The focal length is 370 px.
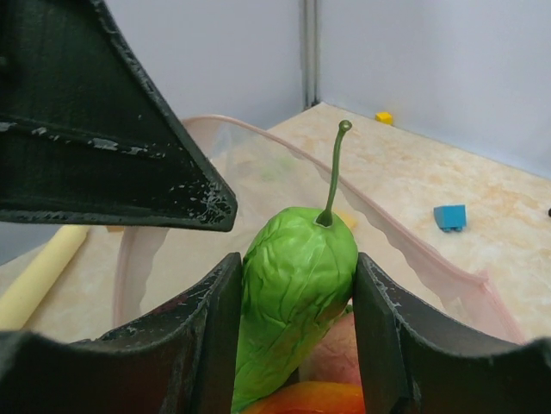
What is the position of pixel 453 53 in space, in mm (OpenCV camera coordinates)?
(300, -258, 600)

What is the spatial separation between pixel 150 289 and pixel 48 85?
37.1 centimetres

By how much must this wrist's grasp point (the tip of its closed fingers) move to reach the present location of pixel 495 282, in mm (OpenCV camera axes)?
(245, 66, 259)

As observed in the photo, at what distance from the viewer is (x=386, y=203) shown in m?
0.533

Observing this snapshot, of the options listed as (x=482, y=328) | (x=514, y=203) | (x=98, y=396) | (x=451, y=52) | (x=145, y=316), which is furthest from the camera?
(x=451, y=52)

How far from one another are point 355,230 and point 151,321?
1.407 ft

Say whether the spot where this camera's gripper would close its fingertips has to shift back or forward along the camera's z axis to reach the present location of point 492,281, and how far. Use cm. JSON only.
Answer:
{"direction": "forward", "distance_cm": 26.0}

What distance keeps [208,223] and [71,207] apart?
4.2 cm

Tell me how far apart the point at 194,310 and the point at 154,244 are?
433 millimetres

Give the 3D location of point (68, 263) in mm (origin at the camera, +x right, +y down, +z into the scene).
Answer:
(-254, 70, 482)

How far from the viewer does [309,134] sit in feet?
2.331

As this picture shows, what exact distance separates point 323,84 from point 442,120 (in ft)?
0.936

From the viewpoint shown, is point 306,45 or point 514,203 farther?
point 306,45

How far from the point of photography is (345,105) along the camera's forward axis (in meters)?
0.819

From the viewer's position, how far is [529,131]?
571mm

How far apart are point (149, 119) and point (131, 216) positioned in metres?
0.031

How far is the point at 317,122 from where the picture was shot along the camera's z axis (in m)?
0.748

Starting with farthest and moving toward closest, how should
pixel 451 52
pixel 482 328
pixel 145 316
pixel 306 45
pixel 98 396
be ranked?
pixel 306 45 → pixel 451 52 → pixel 482 328 → pixel 145 316 → pixel 98 396

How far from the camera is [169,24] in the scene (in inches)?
22.96

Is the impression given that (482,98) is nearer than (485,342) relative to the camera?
No

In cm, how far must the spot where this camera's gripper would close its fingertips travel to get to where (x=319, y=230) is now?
2.4

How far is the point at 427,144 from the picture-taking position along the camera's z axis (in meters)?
0.658

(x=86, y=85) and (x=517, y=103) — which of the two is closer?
(x=86, y=85)

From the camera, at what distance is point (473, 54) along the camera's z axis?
0.577 meters

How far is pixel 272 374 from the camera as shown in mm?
146

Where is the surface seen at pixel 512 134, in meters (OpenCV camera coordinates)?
(0.402, -0.122, 0.592)

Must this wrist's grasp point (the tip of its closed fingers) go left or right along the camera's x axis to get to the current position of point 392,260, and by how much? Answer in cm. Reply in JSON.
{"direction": "right", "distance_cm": 13.4}
